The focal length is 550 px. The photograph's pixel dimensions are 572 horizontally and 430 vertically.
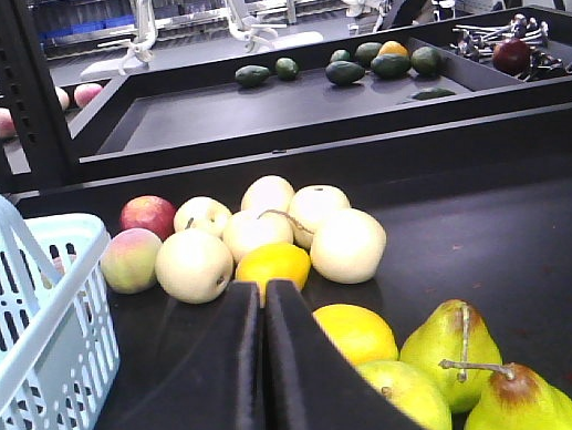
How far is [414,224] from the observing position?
71.0cm

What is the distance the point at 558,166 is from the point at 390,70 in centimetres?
62.7

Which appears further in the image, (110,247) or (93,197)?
(93,197)

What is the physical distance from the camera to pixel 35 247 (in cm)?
38.0

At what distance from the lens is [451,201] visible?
2.454 feet

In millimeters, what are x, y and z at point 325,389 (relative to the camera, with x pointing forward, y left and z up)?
(78, -5, -24)

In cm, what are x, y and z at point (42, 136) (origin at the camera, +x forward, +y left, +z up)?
(80.4, 36.6, 11.7)

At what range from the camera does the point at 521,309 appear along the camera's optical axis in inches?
21.15

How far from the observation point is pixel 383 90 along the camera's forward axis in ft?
4.172

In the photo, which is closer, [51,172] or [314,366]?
[314,366]

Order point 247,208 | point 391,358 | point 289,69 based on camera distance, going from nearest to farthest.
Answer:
1. point 391,358
2. point 247,208
3. point 289,69

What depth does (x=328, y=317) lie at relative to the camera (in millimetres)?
474

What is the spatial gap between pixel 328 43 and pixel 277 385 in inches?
60.84

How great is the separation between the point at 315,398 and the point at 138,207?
67.0 centimetres

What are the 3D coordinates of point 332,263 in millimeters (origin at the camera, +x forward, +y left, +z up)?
(584, -48, -51)

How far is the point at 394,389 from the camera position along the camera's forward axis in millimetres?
380

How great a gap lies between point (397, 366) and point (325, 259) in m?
0.201

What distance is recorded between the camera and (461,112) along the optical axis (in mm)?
903

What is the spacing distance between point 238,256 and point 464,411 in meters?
0.292

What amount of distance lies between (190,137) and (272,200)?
517 millimetres

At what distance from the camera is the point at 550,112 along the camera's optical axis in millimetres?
797

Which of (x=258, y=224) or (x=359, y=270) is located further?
(x=258, y=224)

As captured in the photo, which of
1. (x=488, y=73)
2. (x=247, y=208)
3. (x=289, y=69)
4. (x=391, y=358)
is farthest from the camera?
(x=289, y=69)
